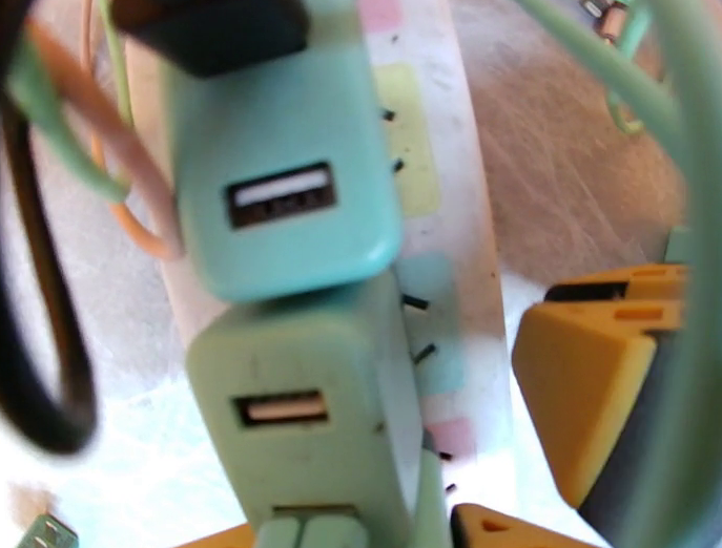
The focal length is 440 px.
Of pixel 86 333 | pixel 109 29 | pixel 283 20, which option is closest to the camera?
pixel 283 20

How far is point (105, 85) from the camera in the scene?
4.44 inches

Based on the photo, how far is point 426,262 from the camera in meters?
0.095

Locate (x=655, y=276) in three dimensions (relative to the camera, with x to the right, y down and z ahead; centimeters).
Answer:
(7.0, 0.0, 8.8)

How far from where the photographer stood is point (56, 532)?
13.8 centimetres

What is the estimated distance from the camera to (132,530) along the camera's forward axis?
0.147m

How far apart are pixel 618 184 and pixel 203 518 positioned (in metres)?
0.192

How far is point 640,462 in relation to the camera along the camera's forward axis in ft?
0.178

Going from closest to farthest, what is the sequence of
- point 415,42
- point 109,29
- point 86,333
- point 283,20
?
point 283,20, point 415,42, point 109,29, point 86,333

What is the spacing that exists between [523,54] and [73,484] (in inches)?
9.34

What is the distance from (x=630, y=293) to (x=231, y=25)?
0.303 ft

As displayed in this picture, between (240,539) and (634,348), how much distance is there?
0.246 feet

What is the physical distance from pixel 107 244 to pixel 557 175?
5.58 inches

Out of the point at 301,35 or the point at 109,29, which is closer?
the point at 301,35

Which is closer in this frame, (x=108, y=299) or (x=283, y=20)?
(x=283, y=20)

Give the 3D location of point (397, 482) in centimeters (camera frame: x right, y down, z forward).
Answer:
(0.5, 2.7, 5.4)

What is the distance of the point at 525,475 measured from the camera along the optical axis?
143 millimetres

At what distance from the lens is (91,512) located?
5.76 inches

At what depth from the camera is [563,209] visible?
0.407ft

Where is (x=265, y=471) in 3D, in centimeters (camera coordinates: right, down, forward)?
(-1.3, 2.6, 5.3)

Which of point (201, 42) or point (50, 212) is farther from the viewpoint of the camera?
point (50, 212)

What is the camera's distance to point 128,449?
0.455ft

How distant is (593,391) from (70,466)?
0.623 ft
